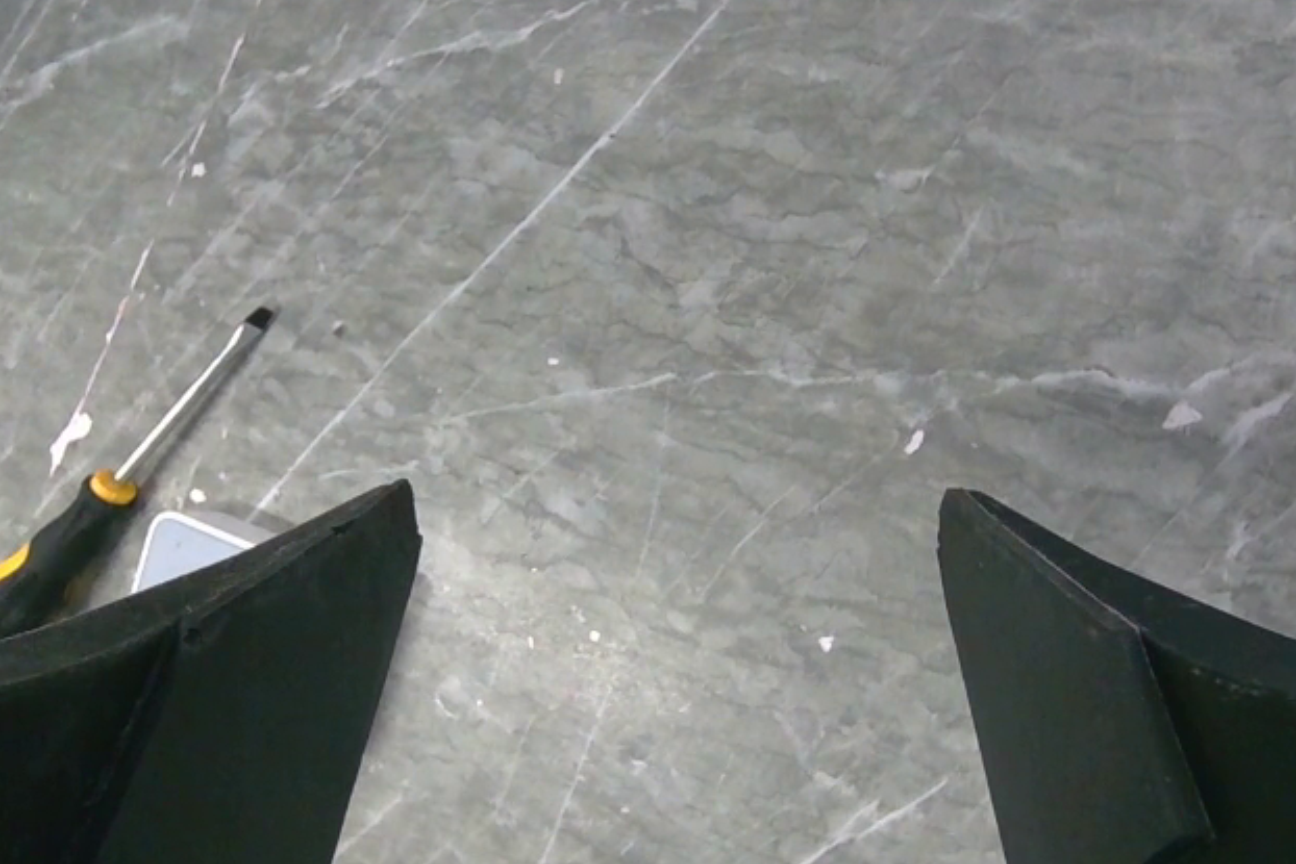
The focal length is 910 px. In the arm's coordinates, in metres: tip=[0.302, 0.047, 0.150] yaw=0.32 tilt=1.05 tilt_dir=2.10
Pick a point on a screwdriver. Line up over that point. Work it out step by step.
Screwdriver: at (11, 600)
Spot straight below the gripper: (849, 521)
Gap right in the image ≈ -0.340 m
Gap up in the image ≈ -0.033 m
Image right, in the arm's axes = (cos(yaw), sin(yaw)) = (cos(0.32), sin(0.32)) = (0.949, 0.315)
Image up, in the arm's axes = (-sin(yaw), cos(yaw)) = (-0.315, 0.949)
Move = gap right × image right + gap up × image up = -0.340 × (0.949, 0.315) + (-0.033) × (-0.315, 0.949) = (-0.312, -0.138) m
Target = tip + move = (0.302, 0.047) + (-0.312, -0.138) = (-0.010, -0.091) m
Distance to move = √((-0.312)² + (-0.138)²) = 0.341 m
Lined up before the move (within 0.02 m)? 0.341 ≥ 0.02, so no
